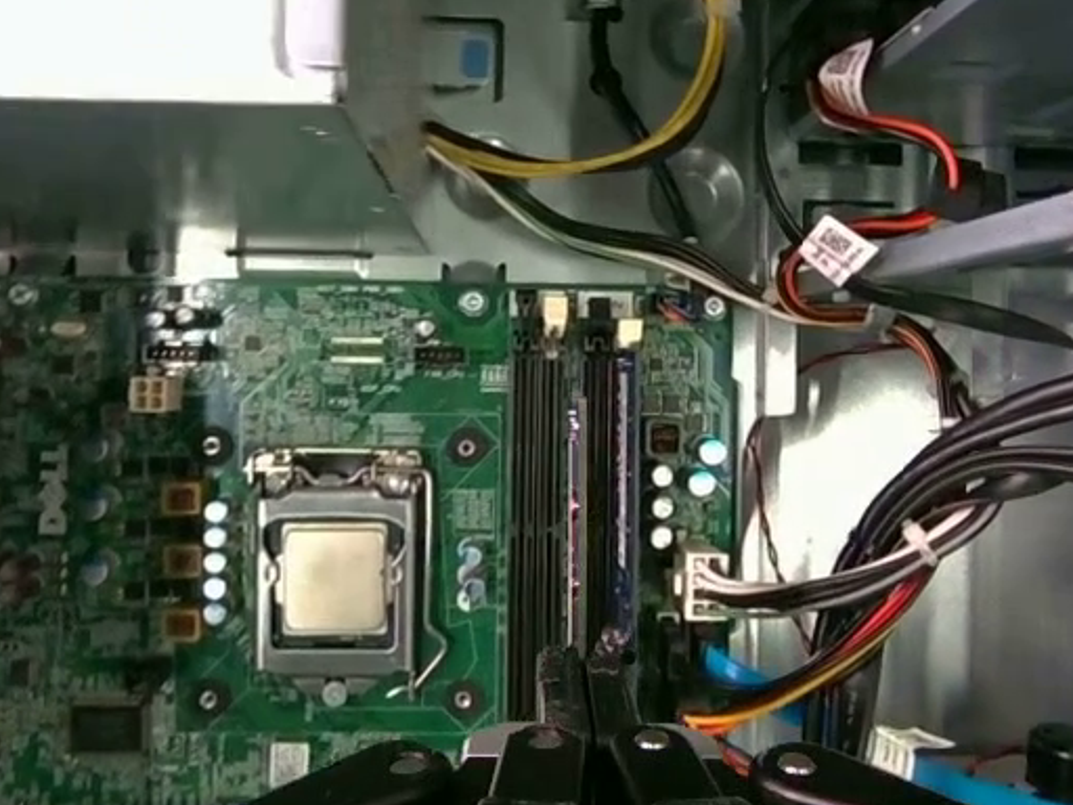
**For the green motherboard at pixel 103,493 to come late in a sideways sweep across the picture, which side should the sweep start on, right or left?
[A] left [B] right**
[B]

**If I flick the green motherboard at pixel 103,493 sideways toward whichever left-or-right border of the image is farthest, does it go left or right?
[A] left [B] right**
[B]

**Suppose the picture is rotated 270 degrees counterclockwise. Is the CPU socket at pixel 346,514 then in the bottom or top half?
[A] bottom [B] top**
[B]

